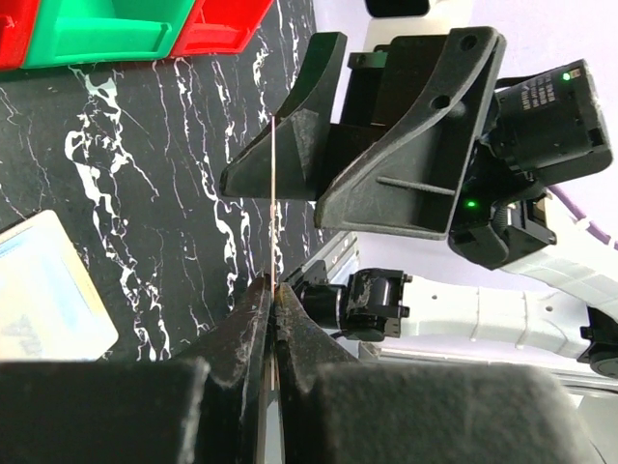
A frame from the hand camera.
The distance between the lens and pixel (407, 105) is 23 cm.
In this image, the depth of pixel (478, 38) is roughly 20 cm.
As the crow flies, pixel (217, 208) to pixel (134, 143) is 12 cm.
Pixel (217, 208) lies at roughly 42 cm from the camera.
Seen from the camera, pixel (134, 143) lies at a depth of 32 cm.
